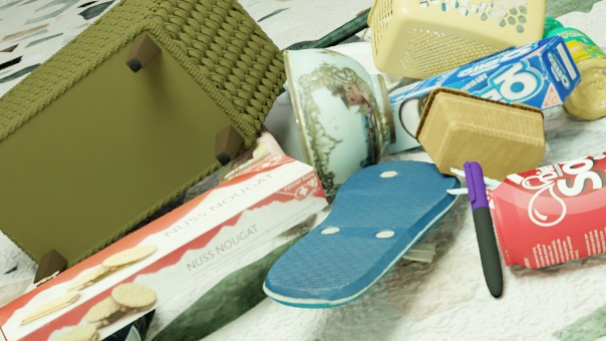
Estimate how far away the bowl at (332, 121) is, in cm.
93.7
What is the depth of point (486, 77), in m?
0.913
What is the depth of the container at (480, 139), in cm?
84.5
